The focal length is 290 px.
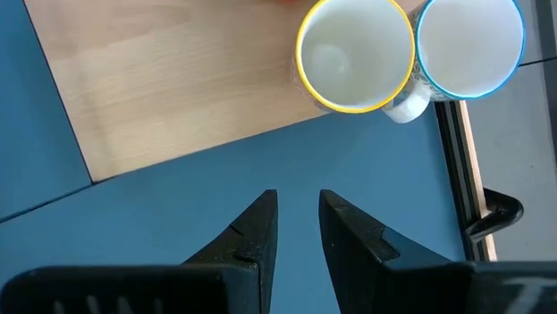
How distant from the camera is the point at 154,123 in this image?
29.5 cm

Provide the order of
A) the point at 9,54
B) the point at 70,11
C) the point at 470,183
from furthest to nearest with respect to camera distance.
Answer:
the point at 470,183, the point at 9,54, the point at 70,11

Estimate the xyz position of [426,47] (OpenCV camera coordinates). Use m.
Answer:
(0.112, -0.083, 0.218)

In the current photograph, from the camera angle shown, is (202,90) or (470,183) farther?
(470,183)

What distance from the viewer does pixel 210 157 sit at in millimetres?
349

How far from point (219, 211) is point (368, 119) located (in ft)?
0.718

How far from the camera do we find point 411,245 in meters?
0.067

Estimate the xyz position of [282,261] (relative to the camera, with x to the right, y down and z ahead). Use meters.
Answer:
(0.004, 0.135, 0.374)

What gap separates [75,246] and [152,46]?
0.255 meters

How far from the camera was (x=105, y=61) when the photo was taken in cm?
28.3

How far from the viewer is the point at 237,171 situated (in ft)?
1.163

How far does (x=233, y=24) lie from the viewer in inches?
11.48

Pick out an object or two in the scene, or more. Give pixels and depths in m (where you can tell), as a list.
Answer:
- white yellow-rimmed mug (355, 52)
- white blue-rimmed mug (468, 41): 0.218 m

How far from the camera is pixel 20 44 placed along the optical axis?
0.314 m

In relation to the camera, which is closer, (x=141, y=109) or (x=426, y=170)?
(x=141, y=109)

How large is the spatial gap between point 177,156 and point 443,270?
289 millimetres

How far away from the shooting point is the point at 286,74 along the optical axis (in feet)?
0.996

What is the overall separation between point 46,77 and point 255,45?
23.9cm
